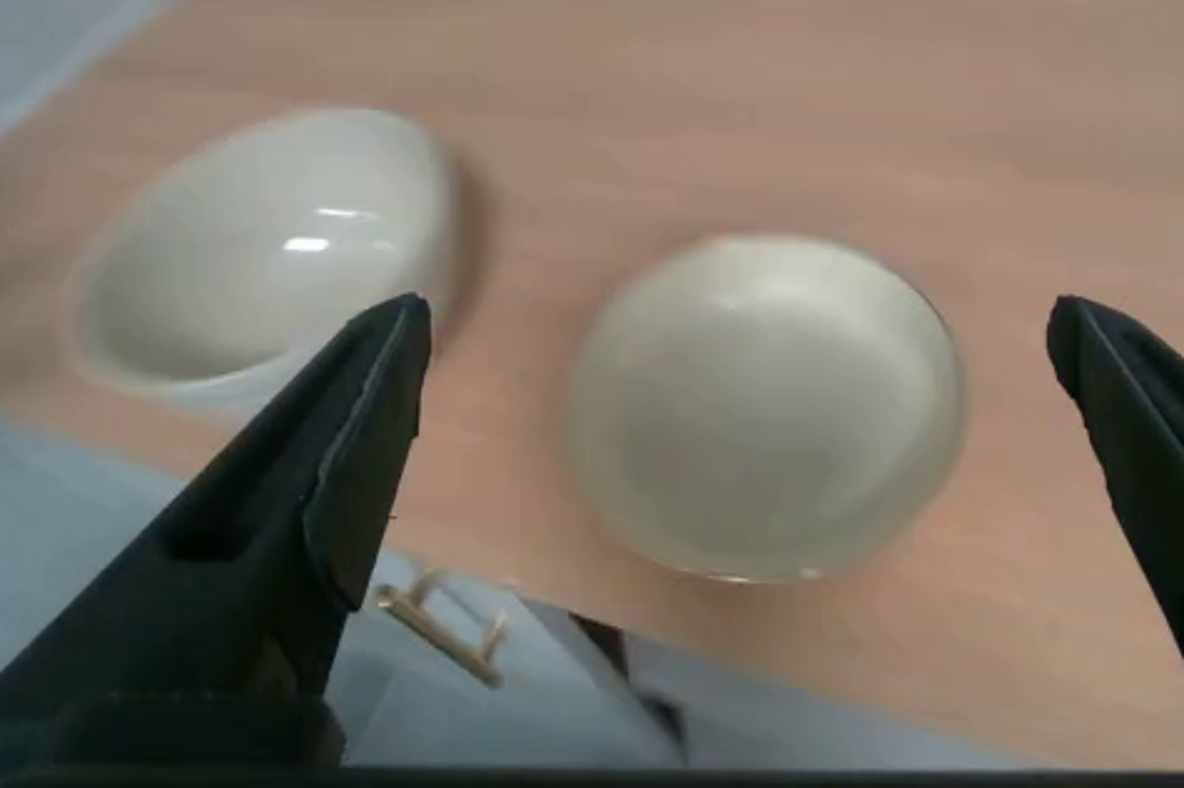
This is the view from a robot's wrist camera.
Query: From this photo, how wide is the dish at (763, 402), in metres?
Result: It measures about 0.141 m.
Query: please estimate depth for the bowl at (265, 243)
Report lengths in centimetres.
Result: Maybe 37.4 cm.
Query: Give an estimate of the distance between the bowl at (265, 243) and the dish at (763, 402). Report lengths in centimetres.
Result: It comes to 24.0 cm.
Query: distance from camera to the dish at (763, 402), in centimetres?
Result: It's roughly 31.3 cm from the lens.
